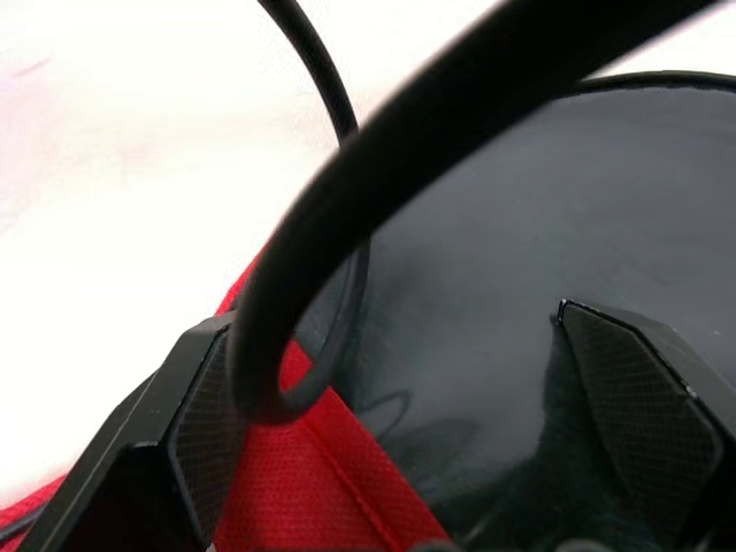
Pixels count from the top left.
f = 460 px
Tell me the distance from the camera to the point at (398, 293). Use cm. Leave out the unit. 10.4
Can you tell how far the point at (183, 366) is from the camera (cm)? Leave out the unit. 7.0
Which of these two is further from the camera: the point at (420, 391), the point at (700, 495)? point at (420, 391)
